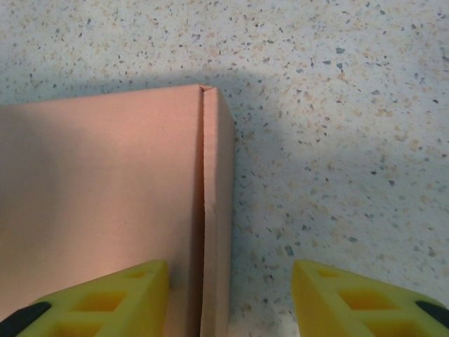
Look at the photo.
Operator: How far are the gripper fingertips from the paper box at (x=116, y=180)?
(A) 2.3 inches
(B) 1.4 inches
(C) 0.9 inches
Robot: (A)
